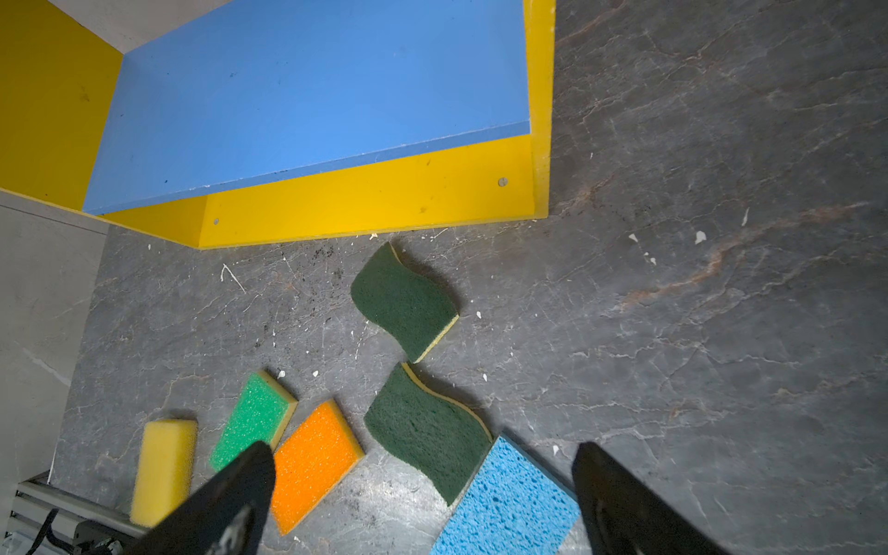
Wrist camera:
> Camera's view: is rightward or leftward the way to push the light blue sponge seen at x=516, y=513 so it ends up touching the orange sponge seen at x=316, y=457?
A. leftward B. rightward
A.
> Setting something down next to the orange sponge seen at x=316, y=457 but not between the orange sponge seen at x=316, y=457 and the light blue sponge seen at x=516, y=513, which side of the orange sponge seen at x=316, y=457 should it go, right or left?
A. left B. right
A.
